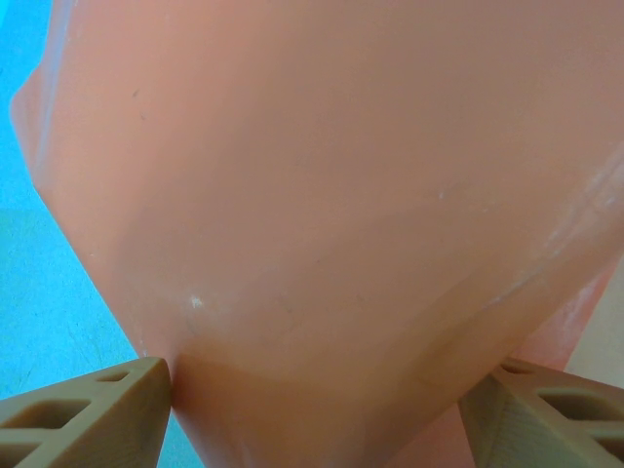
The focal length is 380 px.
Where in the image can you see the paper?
(322,195)

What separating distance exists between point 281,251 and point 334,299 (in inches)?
0.61

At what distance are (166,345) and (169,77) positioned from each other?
70mm

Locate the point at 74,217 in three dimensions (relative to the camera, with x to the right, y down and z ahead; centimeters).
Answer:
(-7.7, -0.4, 12.4)

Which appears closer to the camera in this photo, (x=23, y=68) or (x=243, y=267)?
(x=243, y=267)

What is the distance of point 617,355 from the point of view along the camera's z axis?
10.0cm

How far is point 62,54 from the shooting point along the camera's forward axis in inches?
4.88

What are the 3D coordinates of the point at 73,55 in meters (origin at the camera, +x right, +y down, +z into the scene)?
(-0.075, -0.056, 0.120)

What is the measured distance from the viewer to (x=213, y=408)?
0.294 feet

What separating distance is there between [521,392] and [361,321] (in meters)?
0.03

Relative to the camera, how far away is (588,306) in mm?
104

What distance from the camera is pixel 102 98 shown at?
113 mm

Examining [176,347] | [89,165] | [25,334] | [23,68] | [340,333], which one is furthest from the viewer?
[23,68]

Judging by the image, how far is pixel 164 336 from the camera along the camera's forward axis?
100mm

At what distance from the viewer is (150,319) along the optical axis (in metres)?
0.10

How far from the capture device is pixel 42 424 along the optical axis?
0.07 m

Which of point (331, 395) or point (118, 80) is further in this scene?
point (118, 80)

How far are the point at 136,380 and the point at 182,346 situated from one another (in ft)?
0.06
